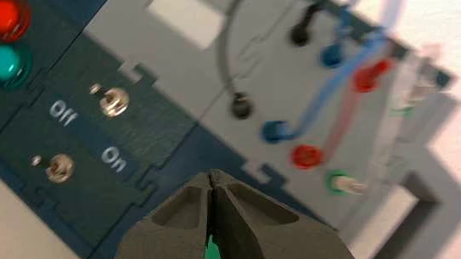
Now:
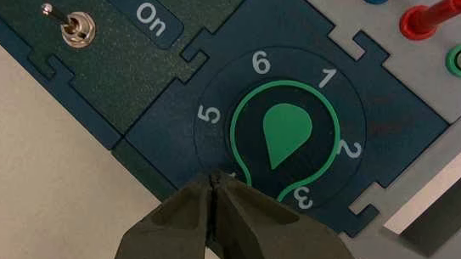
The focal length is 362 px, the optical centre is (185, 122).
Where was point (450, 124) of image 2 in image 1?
[335, 230]
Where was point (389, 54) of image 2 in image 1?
[285, 180]
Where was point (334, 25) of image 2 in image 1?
[244, 160]
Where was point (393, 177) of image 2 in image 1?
out of view
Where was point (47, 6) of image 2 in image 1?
[37, 158]
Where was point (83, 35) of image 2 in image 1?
[64, 172]
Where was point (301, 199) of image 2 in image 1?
out of view
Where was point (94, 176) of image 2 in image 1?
out of view
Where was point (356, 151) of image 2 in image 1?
hidden
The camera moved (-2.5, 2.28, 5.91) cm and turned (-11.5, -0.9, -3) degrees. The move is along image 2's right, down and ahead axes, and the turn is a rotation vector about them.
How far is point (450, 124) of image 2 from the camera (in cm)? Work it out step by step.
Same point in image 1: (335, 230)
Lens distortion: small
With the camera's turn undone = (335, 230) rotated by (11.5, 0.9, 3) degrees = (332, 162)
Shift in x = 332 − 450 = -118 px
Pixels from centre = 332 − 185 = 147 px
Depth = (focal length × move right − pixels from centre × move ahead) ÷ shift = (362 × (-2.5) − 147 × 5.91) ÷ (-118) = (-905 − 868.77) ÷ (-118) = -1773.77 ÷ (-118) = 15.0 cm
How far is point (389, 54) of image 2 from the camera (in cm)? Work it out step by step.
Same point in image 1: (285, 180)
Lens distortion: small
With the camera's turn undone = (285, 180) rotated by (11.5, 0.9, 3) degrees = (289, 112)
Shift in x = 289 − 389 = -100 px
Pixels from centre = 289 − 185 = 104 px
Depth = (focal length × move right − pixels from centre × move ahead) ÷ shift = (362 × (-2.5) − 104 × 5.91) ÷ (-100) = (-905 − 614.64) ÷ (-100) = -1519.64 ÷ (-100) = 15.2 cm
